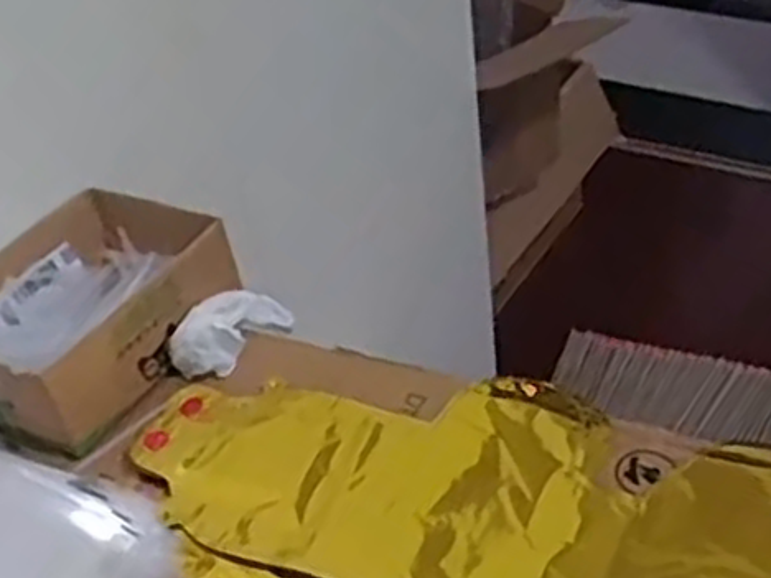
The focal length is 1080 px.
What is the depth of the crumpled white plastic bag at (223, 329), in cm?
75.3
